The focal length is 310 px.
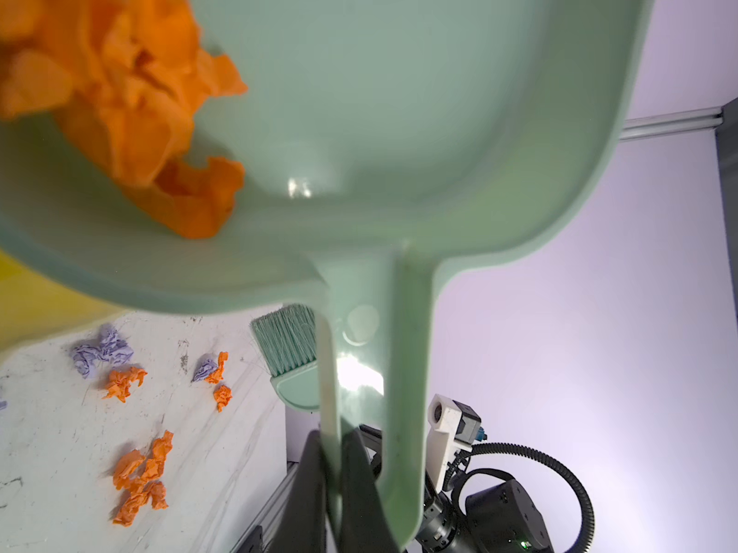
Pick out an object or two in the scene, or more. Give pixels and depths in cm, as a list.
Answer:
- green dustpan (427, 95): 9.4 cm

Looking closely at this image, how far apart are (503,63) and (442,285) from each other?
6.9 cm

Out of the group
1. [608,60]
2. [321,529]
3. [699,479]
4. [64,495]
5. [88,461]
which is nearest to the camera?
[321,529]

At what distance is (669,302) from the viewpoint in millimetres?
708

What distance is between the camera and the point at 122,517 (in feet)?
1.070

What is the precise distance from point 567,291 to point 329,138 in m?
0.789

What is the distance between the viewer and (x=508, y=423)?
75.7 centimetres

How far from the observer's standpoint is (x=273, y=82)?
75 mm

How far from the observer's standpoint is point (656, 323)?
2.331 ft

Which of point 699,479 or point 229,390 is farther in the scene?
point 699,479

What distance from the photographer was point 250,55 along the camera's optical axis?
70mm

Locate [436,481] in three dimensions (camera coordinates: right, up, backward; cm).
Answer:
(7.1, -20.9, -35.3)

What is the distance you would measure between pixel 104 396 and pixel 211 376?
0.181 meters

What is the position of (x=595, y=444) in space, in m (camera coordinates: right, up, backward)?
(0.473, -0.334, -0.723)

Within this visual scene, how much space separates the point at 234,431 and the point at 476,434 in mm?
424

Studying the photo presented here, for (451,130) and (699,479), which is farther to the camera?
(699,479)

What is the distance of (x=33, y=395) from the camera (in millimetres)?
254

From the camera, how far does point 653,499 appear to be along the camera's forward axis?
0.704m
